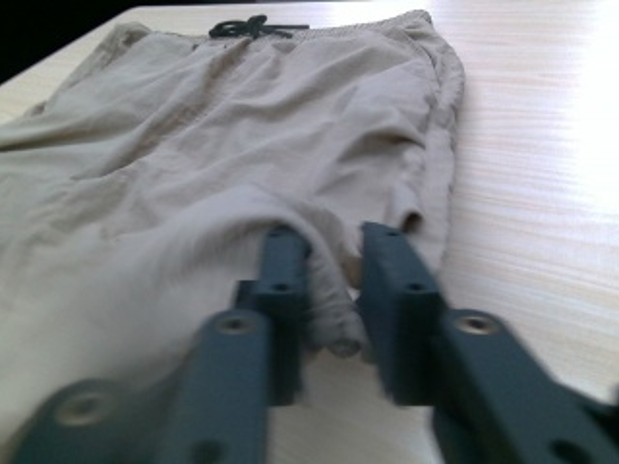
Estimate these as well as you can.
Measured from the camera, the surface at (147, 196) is 32 cm away.
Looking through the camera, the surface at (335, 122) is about 32 cm away.
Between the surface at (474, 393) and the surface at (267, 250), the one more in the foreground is the surface at (474, 393).
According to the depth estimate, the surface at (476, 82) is 38 cm from the camera.
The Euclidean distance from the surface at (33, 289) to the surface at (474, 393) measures 30 cm.
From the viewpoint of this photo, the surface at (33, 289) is 27 cm away.
